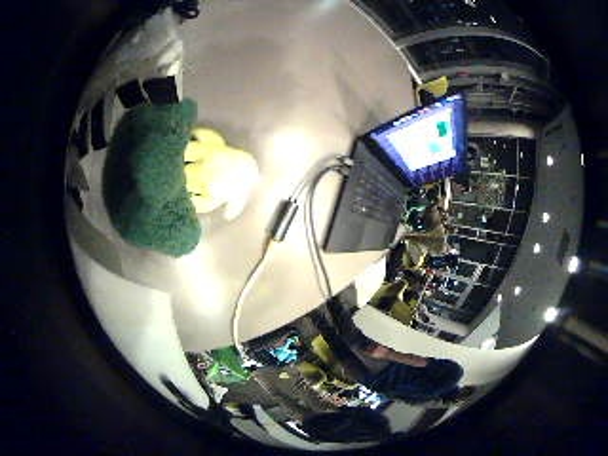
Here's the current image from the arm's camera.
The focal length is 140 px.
which is deeper pixel column 331, row 90 or pixel column 426, row 284
Reply in plain English.
Between pixel column 331, row 90 and pixel column 426, row 284, the greater distance from the camera belongs to pixel column 426, row 284.
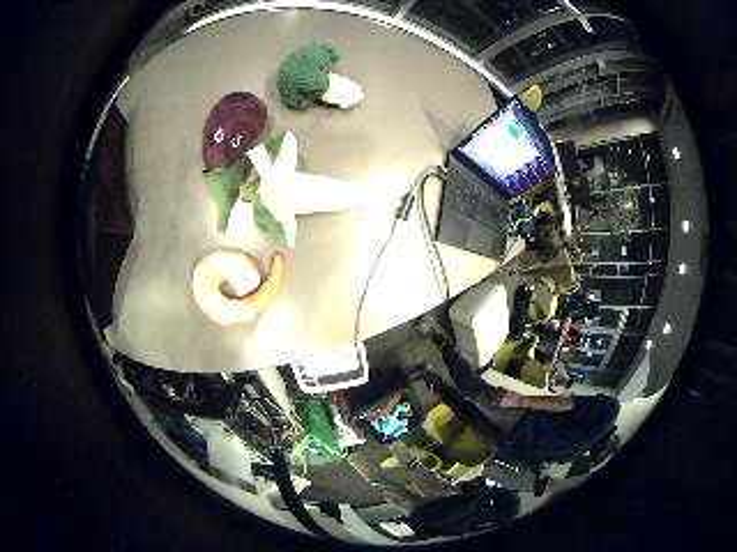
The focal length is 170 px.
which is deeper pixel column 385, row 373 or pixel column 385, row 166
Reply in plain English.
Between pixel column 385, row 373 and pixel column 385, row 166, the greater distance from the camera belongs to pixel column 385, row 373.
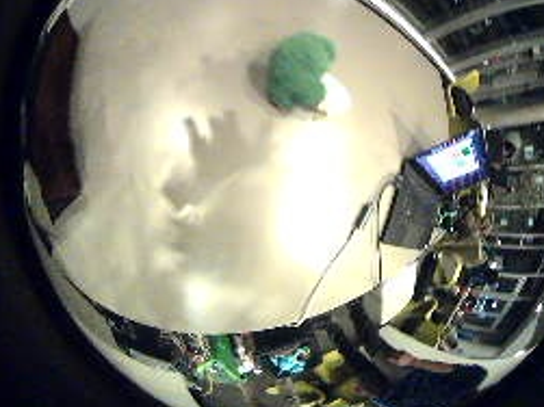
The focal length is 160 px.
which is deeper pixel column 443, row 61 or pixel column 285, row 14
Reply in plain English.
Between pixel column 443, row 61 and pixel column 285, row 14, the greater distance from the camera belongs to pixel column 443, row 61.
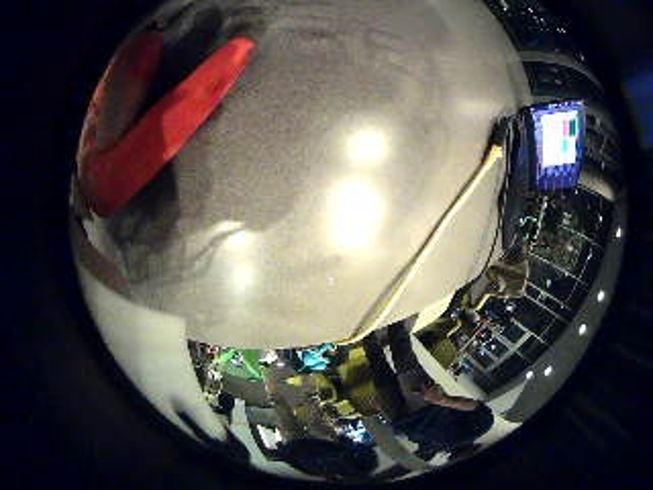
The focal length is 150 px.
which is deeper pixel column 223, row 227 or pixel column 435, row 268
Reply in plain English.
Between pixel column 223, row 227 and pixel column 435, row 268, the greater distance from the camera belongs to pixel column 435, row 268.
